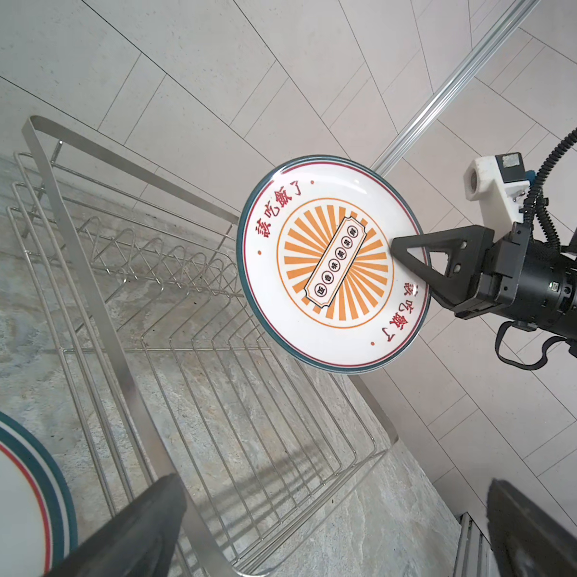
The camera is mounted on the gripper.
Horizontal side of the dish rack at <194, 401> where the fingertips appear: right
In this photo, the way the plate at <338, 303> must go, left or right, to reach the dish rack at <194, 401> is left.
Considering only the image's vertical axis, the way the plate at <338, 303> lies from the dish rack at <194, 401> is up.
